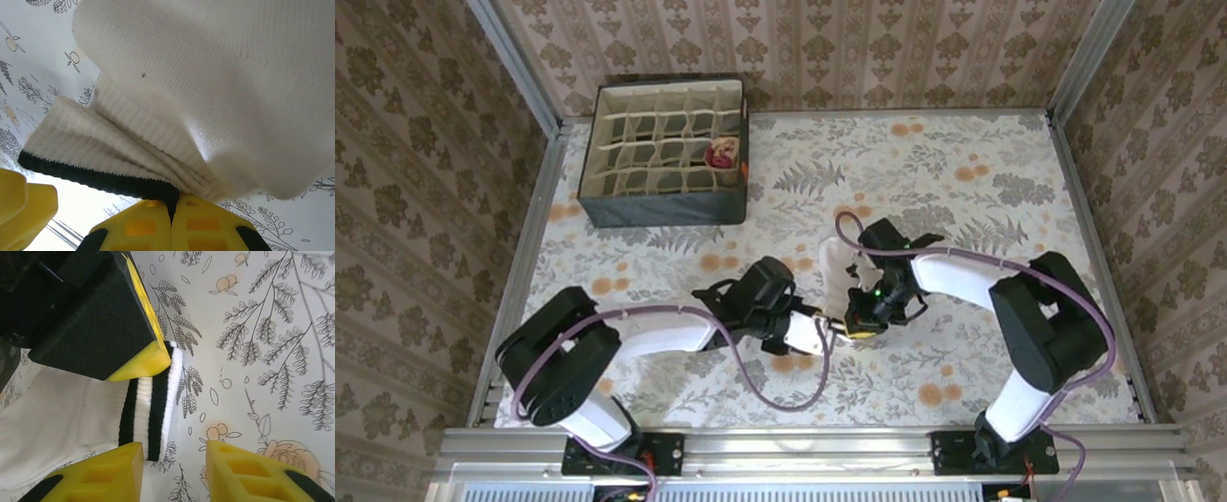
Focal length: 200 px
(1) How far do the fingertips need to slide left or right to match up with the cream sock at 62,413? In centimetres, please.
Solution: left by 9.4
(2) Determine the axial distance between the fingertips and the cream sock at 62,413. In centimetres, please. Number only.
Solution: 7.4
